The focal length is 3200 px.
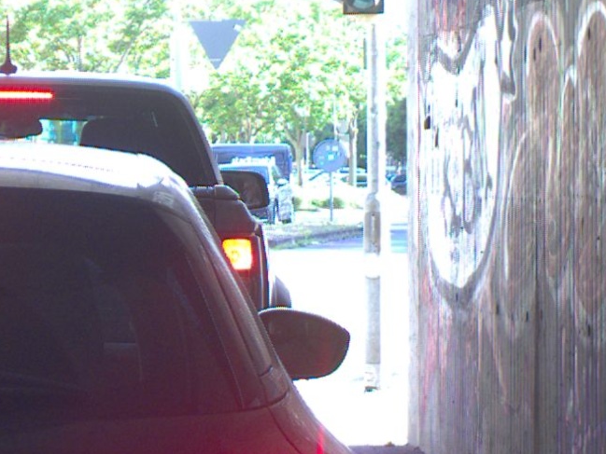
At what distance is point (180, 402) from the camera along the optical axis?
4.57m

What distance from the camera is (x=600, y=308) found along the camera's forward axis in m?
11.2

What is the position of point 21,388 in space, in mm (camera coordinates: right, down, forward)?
(-451, 258, 5120)

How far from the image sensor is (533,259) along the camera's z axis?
12.8 meters

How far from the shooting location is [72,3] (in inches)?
3068

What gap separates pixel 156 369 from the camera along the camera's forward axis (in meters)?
4.63

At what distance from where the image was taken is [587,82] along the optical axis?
11.5 meters

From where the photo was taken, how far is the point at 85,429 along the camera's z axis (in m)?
4.51

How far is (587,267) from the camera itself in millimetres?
11475

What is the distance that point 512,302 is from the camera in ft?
43.6
